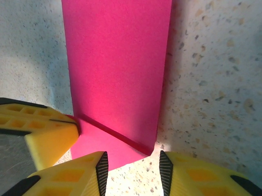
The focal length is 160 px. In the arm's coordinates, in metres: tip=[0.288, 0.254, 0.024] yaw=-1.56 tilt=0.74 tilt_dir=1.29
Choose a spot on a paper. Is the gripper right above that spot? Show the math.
Paper: pixel (116, 61)
Where the gripper would land: (149, 147)
Offset right in the picture: about -0.025 m
Offset up in the picture: about 0.054 m
Picture right, in the arm's axes = (cos(yaw), sin(yaw)) = (cos(-1.56), sin(-1.56)) = (0.011, -1.000)
Picture up, in the arm's axes = (-sin(yaw), cos(yaw)) = (1.000, 0.011)
Move = offset right * picture right + offset up * picture up = -0.025 * (0.011, -1.000) + 0.054 * (1.000, 0.011) = (0.054, 0.026) m
Target = tip + move = (0.288, 0.254) + (0.054, 0.026) = (0.342, 0.280) m
Length of the move = sqrt(0.054^2 + 0.026^2) = 0.060 m
Lined up (within 0.02 m)? 0.060 >= 0.02, so no
